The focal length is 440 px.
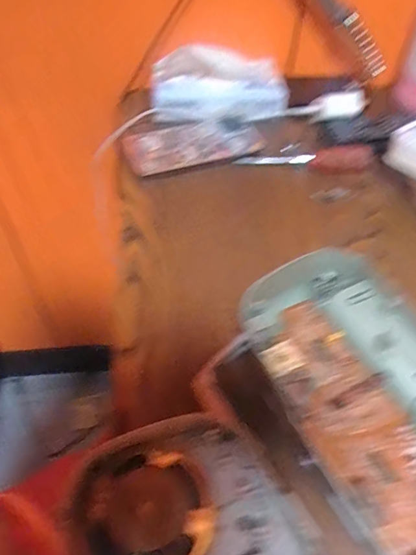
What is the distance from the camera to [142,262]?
38.7cm

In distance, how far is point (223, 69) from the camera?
18.75 inches

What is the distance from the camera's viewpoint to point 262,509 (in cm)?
25.5

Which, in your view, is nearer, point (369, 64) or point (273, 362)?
point (273, 362)

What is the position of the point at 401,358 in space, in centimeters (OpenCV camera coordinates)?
(13.1, 5.5, 30.0)

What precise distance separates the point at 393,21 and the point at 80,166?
479 millimetres

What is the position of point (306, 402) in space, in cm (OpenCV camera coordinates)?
(6.5, 8.2, 29.0)

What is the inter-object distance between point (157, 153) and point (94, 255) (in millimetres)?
514

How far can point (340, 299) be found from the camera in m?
0.33

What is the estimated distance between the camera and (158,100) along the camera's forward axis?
48.9 centimetres

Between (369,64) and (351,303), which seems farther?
(369,64)

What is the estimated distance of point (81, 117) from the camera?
626mm

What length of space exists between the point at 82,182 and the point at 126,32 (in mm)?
273

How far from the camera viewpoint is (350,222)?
0.43 metres

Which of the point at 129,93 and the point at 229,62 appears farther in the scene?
the point at 129,93

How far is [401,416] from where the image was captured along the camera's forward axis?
28.6cm

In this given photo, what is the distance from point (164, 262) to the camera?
0.39 metres

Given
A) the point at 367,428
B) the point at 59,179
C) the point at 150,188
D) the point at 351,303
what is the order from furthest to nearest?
the point at 59,179, the point at 150,188, the point at 351,303, the point at 367,428

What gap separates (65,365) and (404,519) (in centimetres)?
92.6

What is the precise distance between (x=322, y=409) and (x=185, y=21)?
0.44 meters

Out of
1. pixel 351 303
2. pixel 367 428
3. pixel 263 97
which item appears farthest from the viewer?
pixel 263 97

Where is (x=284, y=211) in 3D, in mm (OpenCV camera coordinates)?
(76, -65, 440)

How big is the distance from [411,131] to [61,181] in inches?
20.47
